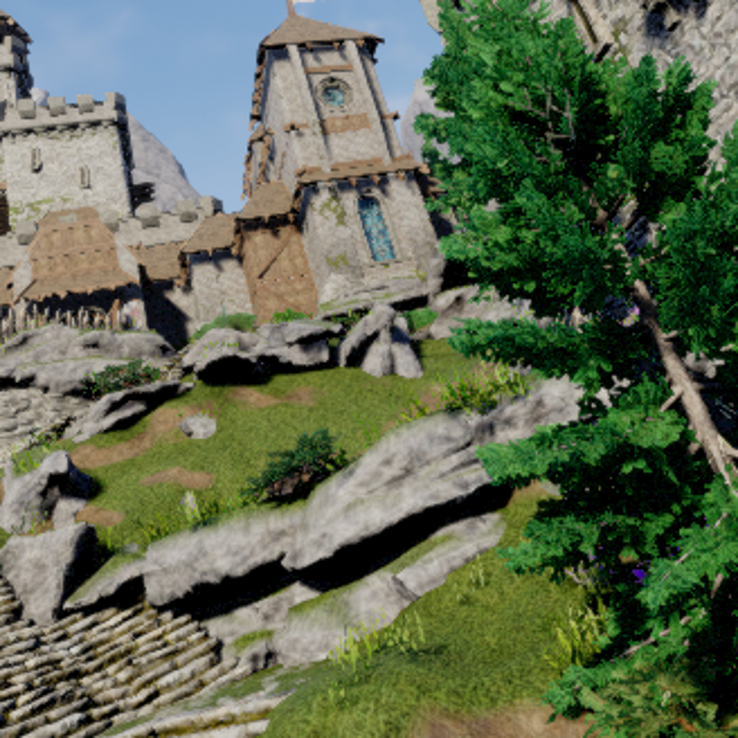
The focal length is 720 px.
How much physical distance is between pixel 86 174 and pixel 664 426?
63.8 m

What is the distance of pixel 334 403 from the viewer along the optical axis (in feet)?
74.7

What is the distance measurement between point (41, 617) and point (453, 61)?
48.6ft

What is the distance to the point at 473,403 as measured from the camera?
12484mm

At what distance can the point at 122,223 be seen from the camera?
54.7 metres

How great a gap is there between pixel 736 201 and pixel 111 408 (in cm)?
1993

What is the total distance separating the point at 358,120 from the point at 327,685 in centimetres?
3386

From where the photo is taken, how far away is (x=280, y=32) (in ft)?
129

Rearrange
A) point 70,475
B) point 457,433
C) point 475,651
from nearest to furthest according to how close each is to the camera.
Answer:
1. point 475,651
2. point 457,433
3. point 70,475

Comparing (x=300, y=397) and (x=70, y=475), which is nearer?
(x=70, y=475)

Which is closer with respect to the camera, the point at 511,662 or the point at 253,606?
the point at 511,662

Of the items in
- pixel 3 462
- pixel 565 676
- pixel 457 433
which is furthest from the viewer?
pixel 3 462

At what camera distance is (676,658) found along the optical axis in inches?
227

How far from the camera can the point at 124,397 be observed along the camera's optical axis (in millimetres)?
21982

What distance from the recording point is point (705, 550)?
5.20 m

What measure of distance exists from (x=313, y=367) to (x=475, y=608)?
51.6 feet

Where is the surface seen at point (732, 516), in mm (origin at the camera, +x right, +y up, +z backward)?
(2676, -1040, -5660)

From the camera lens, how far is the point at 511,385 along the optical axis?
1161cm

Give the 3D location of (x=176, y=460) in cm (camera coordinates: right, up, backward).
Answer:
(-525, -235, -1997)

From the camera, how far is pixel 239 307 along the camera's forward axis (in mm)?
39447

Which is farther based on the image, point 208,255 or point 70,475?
point 208,255

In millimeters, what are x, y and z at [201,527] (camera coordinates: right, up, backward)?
(-3196, -2894, -14133)

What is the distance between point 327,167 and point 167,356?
513 inches
